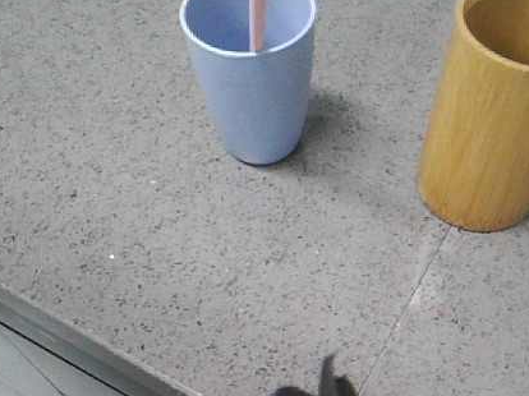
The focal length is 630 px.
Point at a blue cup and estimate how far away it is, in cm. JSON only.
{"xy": [254, 92], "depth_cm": 36.2}
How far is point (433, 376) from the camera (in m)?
0.354
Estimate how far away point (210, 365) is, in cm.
35.8
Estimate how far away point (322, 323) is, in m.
0.372
